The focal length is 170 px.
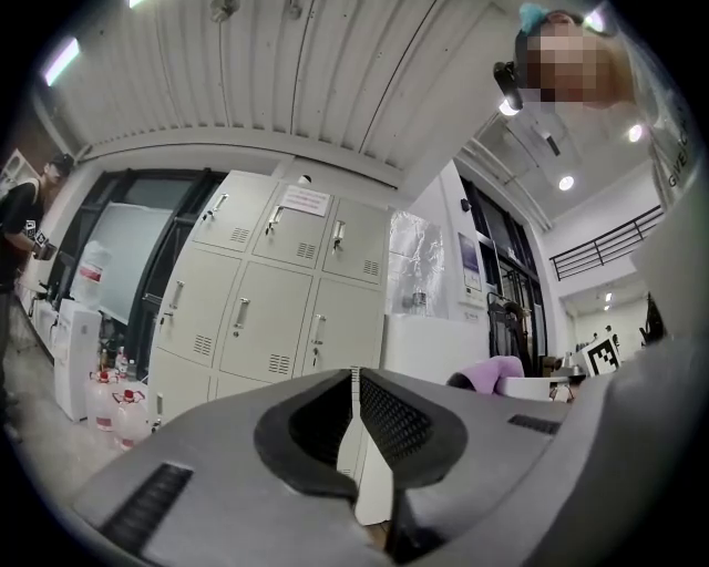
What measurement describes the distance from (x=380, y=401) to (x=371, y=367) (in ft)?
1.991

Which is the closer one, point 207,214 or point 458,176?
point 207,214

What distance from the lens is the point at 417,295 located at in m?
0.778

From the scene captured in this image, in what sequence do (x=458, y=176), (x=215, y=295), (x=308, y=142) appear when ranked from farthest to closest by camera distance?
(x=458, y=176), (x=308, y=142), (x=215, y=295)

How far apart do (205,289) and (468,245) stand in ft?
7.728

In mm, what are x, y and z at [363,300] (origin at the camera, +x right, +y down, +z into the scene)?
(36, 71, 696)

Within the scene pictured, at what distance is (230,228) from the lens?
607 mm

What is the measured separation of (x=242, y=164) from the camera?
1.374 m

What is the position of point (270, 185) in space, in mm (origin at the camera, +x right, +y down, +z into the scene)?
(-426, -497, 722)

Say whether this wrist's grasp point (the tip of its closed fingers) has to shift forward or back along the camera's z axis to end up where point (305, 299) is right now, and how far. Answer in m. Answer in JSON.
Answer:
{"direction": "forward", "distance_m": 0.515}

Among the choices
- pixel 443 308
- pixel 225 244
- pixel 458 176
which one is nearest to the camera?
pixel 225 244

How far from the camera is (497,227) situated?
3.024 meters

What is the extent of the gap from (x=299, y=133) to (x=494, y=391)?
2198mm

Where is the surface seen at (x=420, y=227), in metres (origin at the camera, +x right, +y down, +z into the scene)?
(0.426, -0.369, 1.026)

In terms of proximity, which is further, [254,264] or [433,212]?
[433,212]

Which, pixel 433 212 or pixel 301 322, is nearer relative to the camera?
pixel 301 322

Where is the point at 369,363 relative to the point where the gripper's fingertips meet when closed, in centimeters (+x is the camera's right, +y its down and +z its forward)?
(4.8, 26.5, 51.6)

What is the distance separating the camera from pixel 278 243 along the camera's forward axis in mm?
655

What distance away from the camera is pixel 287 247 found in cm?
66.1

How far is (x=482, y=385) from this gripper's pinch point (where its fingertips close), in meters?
0.182

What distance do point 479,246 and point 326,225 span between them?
2070 millimetres

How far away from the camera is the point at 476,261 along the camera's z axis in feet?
5.693

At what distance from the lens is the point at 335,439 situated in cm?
7.7

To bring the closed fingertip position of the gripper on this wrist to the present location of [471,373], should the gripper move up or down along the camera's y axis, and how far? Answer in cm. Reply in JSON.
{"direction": "down", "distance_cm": 6.4}

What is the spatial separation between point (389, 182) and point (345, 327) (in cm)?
162.4

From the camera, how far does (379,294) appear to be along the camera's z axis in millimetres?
727

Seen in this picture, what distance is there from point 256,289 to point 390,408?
63.9 cm
